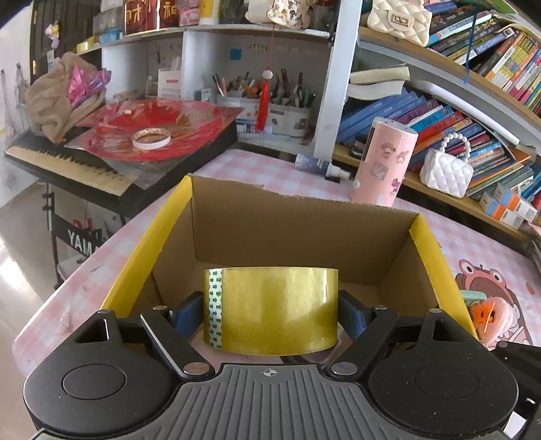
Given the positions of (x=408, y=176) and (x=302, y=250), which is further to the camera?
(x=408, y=176)

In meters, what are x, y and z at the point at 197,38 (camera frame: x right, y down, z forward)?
(-0.208, -0.548, 0.529)

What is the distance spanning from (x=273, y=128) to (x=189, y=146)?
0.301m

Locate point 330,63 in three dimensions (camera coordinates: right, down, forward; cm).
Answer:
(11.4, -32.9, 40.0)

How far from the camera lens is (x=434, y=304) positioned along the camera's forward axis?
174 mm

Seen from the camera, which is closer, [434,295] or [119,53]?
[434,295]

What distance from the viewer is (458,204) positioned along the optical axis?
0.470 meters

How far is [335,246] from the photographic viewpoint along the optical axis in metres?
0.261

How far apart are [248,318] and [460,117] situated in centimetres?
63.2

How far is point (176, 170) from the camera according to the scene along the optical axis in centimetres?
40.8

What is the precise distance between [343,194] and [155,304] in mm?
396

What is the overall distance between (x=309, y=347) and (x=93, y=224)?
1.288 meters

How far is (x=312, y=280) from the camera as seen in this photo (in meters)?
0.109

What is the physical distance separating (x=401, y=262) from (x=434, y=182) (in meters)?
0.342

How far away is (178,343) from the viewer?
0.228 feet

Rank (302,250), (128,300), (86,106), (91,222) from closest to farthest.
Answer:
(128,300), (302,250), (86,106), (91,222)

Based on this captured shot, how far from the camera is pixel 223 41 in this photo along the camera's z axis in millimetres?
642

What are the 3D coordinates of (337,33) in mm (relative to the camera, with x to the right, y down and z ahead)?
(125, -377, 353)

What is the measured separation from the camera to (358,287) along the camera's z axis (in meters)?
0.301

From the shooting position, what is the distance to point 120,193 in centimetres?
37.6

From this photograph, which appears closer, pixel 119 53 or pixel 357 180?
pixel 357 180

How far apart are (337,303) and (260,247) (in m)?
0.159

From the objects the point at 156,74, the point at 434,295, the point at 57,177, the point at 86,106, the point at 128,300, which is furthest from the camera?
the point at 156,74
